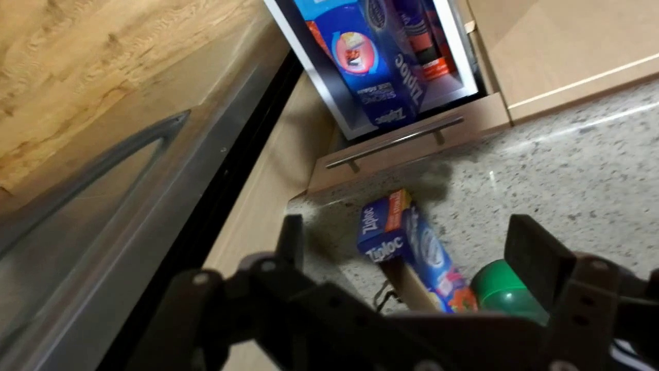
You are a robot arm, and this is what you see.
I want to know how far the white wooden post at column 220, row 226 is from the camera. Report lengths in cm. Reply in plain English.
I don't see the white wooden post anywhere in the frame.
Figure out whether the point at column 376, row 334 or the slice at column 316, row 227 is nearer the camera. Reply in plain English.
This image doesn't seem to have a slice in it.
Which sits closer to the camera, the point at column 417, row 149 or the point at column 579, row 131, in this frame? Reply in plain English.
The point at column 417, row 149 and the point at column 579, row 131 differ in depth, and the closer of them is the point at column 579, row 131.
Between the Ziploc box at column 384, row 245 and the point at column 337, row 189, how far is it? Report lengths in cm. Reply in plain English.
As the crow flies, the point at column 337, row 189 to the Ziploc box at column 384, row 245 is 11.9 cm.
